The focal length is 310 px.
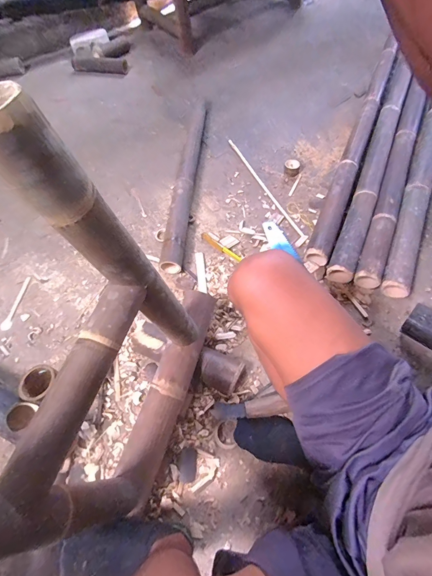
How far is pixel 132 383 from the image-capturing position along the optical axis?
75.3cm

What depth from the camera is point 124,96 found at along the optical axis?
141.7 cm

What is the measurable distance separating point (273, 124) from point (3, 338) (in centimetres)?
122.8

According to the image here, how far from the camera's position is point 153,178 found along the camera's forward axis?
1.139m

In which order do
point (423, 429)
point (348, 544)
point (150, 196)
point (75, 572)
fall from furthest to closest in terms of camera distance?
1. point (150, 196)
2. point (75, 572)
3. point (423, 429)
4. point (348, 544)

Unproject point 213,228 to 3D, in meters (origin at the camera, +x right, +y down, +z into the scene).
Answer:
(-0.009, -0.195, 1.005)

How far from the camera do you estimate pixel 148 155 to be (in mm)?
1207

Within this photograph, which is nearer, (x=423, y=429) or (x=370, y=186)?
(x=423, y=429)

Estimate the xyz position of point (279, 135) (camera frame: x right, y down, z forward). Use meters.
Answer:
(0.253, -0.610, 1.224)

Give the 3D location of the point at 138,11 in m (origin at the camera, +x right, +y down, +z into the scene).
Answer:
(-0.432, -1.550, 1.712)

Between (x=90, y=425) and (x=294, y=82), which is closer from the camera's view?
(x=90, y=425)

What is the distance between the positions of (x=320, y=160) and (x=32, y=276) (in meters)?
1.057

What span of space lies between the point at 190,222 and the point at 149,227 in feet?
0.454

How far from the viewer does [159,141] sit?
124.3cm

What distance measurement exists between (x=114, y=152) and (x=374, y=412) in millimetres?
1238

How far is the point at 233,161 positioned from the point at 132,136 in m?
0.449

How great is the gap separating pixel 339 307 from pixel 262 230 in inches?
23.28

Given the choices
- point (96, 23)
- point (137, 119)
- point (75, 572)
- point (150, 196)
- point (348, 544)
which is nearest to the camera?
point (348, 544)

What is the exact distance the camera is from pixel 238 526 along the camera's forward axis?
0.597 metres

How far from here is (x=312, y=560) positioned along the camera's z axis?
0.334 meters

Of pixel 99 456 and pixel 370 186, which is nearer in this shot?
pixel 99 456

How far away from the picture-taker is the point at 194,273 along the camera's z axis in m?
0.906

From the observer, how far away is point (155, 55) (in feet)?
5.330
